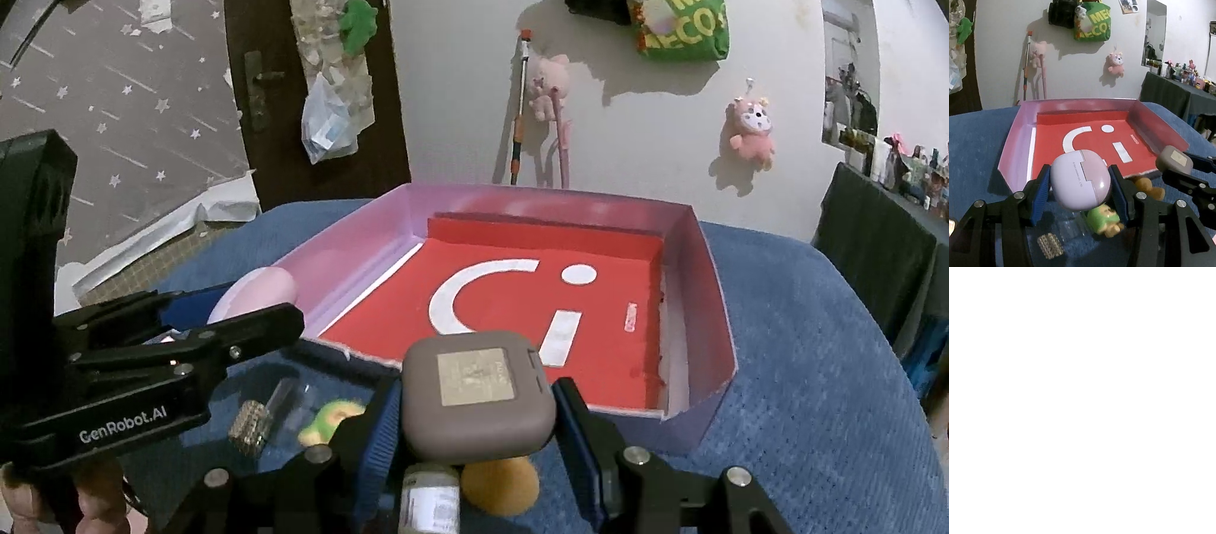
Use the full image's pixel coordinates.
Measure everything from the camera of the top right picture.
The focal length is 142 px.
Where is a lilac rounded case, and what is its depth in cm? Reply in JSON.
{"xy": [1080, 180], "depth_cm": 9.5}
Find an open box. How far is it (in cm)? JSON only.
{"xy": [1158, 126], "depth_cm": 29.6}
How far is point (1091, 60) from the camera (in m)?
1.252
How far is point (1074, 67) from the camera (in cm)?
126.6
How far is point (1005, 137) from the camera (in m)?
0.312
